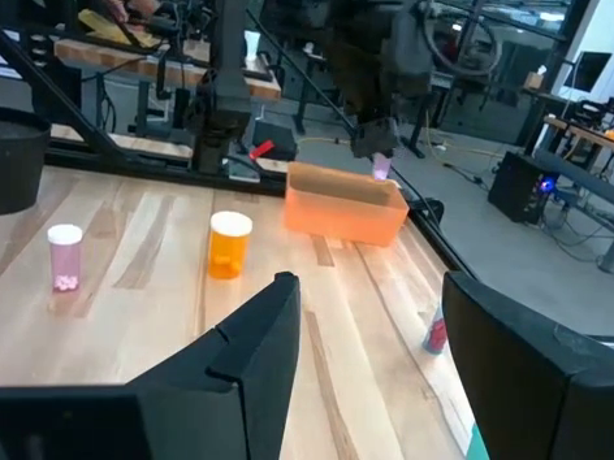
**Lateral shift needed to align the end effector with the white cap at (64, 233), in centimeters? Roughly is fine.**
26 cm left

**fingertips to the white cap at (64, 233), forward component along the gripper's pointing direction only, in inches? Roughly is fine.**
about 10 in

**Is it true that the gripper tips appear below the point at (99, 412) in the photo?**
no

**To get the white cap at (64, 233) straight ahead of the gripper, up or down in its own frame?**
down

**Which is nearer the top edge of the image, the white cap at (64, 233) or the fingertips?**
the white cap at (64, 233)

